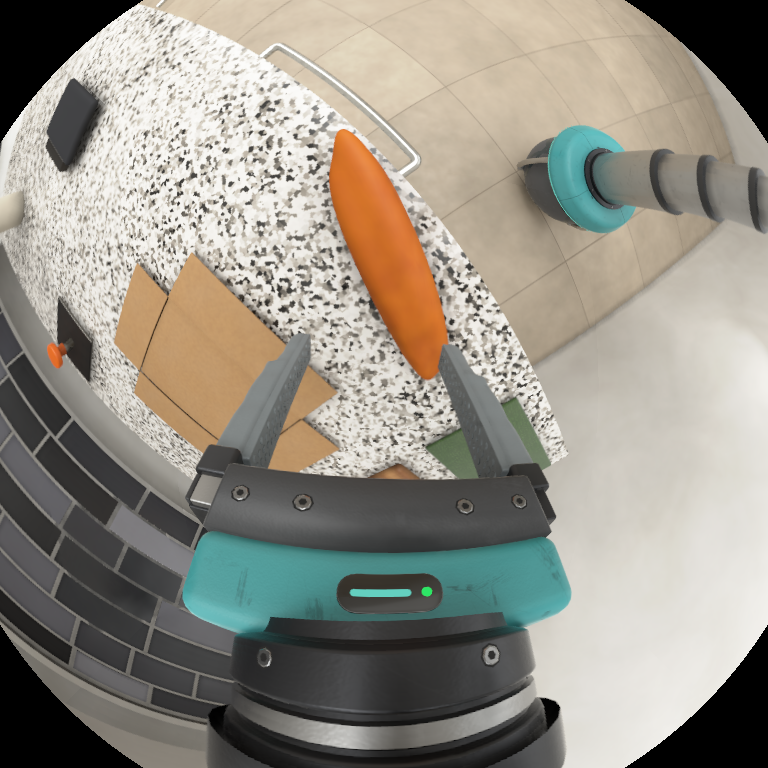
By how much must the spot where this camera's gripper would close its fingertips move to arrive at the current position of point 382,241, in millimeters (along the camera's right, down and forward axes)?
(4, -72, -6)

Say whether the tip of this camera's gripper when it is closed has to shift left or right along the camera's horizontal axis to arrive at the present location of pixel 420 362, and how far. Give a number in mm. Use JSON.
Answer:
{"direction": "right", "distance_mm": 35}

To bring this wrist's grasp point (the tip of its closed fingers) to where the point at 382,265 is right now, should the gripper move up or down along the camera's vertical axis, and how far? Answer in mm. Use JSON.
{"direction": "up", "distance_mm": 59}

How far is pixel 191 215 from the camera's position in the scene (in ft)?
0.56

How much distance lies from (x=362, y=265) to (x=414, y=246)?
0.04 metres

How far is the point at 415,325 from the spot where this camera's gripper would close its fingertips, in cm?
4.8

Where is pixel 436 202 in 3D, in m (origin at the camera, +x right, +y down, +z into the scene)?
(0.201, -0.693, 0.872)

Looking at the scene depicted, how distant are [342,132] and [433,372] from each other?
202mm

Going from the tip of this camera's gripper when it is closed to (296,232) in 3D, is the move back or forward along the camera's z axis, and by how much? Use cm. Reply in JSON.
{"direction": "forward", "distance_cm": 2.0}

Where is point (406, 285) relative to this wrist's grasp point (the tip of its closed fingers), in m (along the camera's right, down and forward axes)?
(0.020, -0.046, 0.011)

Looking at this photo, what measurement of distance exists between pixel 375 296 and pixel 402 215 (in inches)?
2.47

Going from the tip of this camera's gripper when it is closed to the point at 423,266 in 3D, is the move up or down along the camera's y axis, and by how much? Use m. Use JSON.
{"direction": "up", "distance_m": 0.060}

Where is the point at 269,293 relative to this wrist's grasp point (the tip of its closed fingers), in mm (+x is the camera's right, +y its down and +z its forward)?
(-96, -59, 50)

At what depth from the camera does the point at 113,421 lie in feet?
1.61

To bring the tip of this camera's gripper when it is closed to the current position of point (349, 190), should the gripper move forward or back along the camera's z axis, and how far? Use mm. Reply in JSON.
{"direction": "back", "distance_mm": 24}

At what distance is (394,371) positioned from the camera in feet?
0.85

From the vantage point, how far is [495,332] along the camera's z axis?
0.23 m

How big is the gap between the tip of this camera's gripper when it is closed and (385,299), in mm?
46

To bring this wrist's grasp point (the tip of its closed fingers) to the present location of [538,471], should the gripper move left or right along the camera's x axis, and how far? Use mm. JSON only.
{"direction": "right", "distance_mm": 57}

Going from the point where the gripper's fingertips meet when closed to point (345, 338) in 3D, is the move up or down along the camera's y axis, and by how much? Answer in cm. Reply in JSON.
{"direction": "up", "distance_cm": 2.0}
